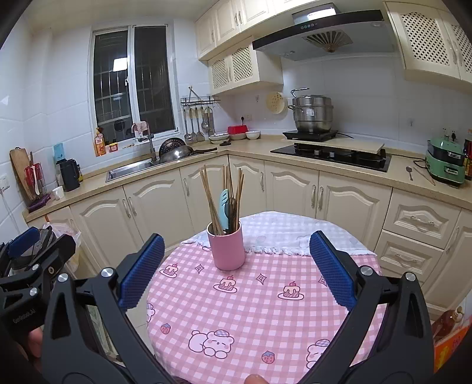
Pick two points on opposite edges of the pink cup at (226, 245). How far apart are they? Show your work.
Physical span ≈ 7.4 cm
Edges: (211, 248), (243, 243)
Apparent span = √((243 − 211)² + (248 − 243)²) = 32 px
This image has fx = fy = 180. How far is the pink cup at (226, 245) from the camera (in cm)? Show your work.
Distance from the camera = focal length × physical span / apparent span = 180 × 7.4 / 32 = 41.6 cm
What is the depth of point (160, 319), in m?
0.27
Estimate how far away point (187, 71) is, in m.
1.62
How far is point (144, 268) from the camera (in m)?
0.08
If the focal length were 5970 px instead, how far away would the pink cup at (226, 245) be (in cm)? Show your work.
Distance from the camera = focal length × physical span / apparent span = 5970 × 7.4 / 32 = 1380.6 cm
